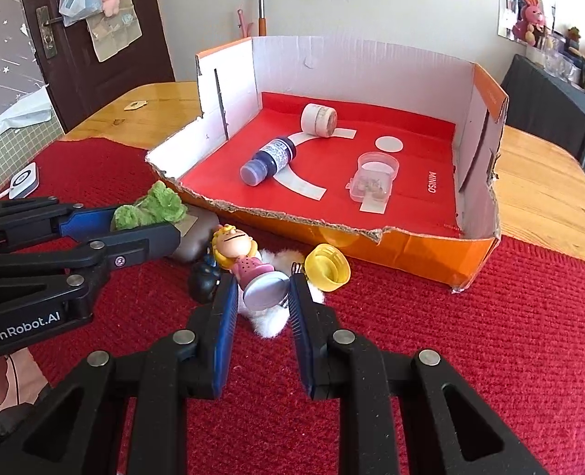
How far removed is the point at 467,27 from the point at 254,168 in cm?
121.9

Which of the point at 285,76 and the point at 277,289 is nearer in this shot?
the point at 277,289

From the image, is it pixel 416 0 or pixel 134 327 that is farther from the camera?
pixel 416 0

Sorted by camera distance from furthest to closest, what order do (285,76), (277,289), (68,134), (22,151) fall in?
(22,151) > (68,134) > (285,76) > (277,289)

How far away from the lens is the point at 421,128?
29.6cm

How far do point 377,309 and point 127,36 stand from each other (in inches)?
64.32

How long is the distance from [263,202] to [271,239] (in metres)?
0.039

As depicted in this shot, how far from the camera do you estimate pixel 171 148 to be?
24.3cm

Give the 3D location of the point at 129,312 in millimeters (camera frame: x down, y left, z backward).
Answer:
(58, 117, -177)

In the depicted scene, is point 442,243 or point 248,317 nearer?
point 442,243

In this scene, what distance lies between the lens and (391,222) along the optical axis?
214 millimetres

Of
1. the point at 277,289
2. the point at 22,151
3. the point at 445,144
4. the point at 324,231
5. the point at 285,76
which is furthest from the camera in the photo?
the point at 22,151

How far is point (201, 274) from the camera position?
6.88 inches

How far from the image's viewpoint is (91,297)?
79 millimetres

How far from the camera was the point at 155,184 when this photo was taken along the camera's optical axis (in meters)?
0.138

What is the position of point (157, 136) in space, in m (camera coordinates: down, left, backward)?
(-0.144, 0.192, -0.357)

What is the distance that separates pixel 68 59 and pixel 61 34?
0.139 m

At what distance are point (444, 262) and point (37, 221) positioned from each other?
0.782 ft

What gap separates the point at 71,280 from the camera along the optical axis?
0.075 meters

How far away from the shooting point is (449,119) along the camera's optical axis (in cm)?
27.1

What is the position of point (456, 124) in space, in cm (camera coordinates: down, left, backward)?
(-12.3, -19.5, -27.0)

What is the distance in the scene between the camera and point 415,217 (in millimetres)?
216

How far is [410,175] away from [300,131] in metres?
0.142
